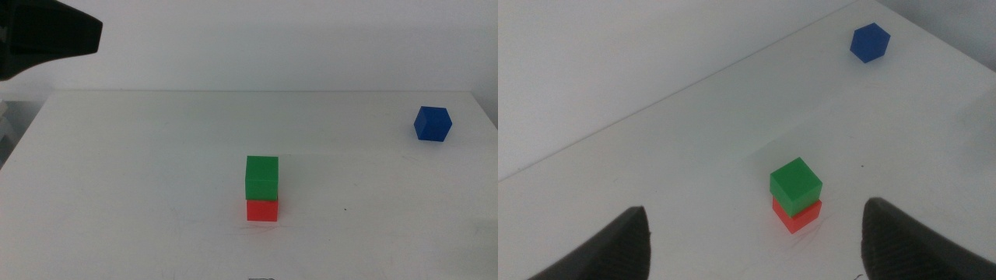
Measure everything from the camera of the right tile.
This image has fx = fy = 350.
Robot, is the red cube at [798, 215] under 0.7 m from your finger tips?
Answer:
Yes.
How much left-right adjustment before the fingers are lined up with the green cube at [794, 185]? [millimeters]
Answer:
57 mm right, approximately.
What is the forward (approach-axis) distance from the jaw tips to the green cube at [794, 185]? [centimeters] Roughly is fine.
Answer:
Approx. 30 cm.
